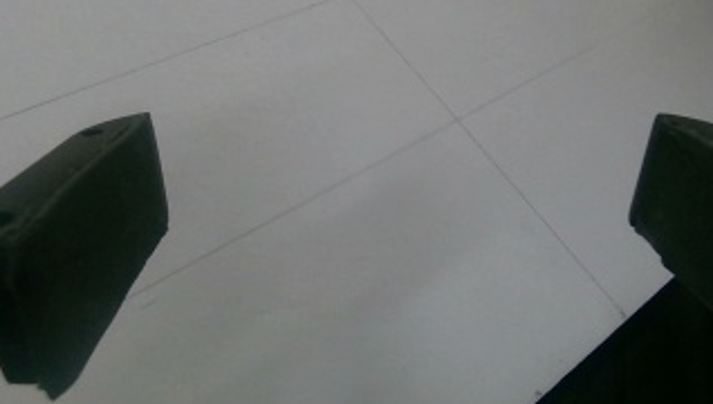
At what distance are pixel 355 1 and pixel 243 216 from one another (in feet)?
0.435

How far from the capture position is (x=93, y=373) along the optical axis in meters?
0.160

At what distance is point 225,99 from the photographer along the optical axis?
0.213 meters

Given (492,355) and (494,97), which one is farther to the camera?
(494,97)

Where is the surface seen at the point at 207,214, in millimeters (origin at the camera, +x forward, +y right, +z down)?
(189, -57, 5)

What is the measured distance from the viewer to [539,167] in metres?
0.218

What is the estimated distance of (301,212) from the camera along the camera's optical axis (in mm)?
194

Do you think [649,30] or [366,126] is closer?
[366,126]

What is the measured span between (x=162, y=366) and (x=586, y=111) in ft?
0.709

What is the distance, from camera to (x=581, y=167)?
0.725ft

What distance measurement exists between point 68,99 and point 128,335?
0.104 meters

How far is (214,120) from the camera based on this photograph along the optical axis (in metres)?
0.207

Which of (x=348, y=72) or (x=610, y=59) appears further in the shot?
(x=610, y=59)

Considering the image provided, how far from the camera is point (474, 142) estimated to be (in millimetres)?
219

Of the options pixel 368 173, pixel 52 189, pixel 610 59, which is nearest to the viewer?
pixel 52 189

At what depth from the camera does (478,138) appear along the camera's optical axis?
221 millimetres

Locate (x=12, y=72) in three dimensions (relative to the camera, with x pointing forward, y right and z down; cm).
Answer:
(20.5, -14.5, -5.4)

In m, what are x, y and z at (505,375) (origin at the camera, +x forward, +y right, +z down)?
(0.176, 0.054, 0.062)

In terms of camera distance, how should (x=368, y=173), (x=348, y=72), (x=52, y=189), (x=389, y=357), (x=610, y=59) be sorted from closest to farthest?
(x=52, y=189) < (x=389, y=357) < (x=368, y=173) < (x=348, y=72) < (x=610, y=59)

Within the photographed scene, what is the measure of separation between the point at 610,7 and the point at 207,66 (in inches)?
9.00

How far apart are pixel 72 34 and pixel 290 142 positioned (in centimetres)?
11.2

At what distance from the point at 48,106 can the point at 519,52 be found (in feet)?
0.723

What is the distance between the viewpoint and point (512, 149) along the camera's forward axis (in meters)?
0.220
